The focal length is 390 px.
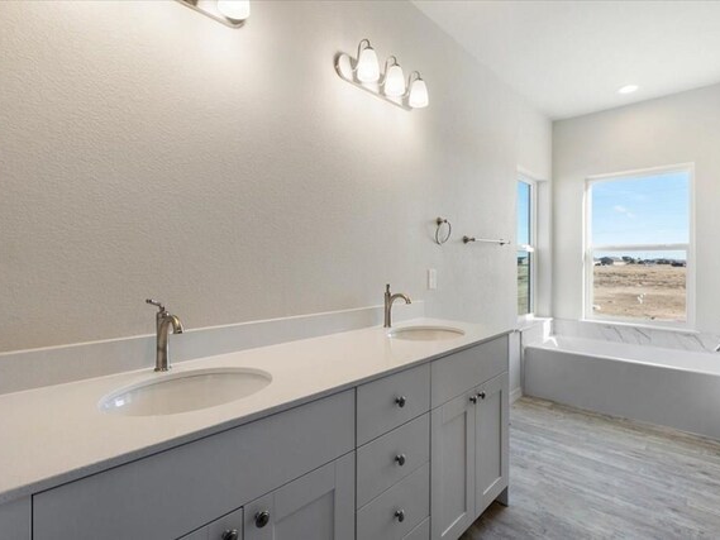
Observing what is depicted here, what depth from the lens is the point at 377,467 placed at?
117cm

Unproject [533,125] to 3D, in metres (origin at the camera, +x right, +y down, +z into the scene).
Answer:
(1.60, -1.32, 3.54)

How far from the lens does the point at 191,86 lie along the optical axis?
1.29m

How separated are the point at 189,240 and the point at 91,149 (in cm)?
35

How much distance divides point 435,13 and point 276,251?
5.71 feet

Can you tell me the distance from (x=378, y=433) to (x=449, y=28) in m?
2.35

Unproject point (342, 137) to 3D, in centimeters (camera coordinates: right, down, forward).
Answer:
(-8, -61, 179)

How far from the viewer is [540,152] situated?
12.1ft

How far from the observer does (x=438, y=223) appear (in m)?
2.36

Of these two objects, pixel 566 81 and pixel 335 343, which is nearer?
pixel 335 343

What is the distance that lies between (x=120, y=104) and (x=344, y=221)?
93 cm

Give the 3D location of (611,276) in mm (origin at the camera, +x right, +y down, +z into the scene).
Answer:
(2418, 61, 3673)

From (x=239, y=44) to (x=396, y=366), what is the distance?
1.25 m

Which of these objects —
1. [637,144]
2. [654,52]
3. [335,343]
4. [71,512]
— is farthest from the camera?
[637,144]

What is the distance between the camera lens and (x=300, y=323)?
1.59 metres

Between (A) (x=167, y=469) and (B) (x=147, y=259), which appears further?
(B) (x=147, y=259)

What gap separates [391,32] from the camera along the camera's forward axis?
6.73ft

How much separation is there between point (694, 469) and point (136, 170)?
314 cm

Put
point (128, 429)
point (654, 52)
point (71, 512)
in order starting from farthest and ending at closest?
point (654, 52) > point (128, 429) > point (71, 512)

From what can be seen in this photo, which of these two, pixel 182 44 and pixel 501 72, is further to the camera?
pixel 501 72

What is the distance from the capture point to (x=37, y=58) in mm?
1022

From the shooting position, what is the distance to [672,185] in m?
3.32

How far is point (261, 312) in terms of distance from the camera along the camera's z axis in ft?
4.85
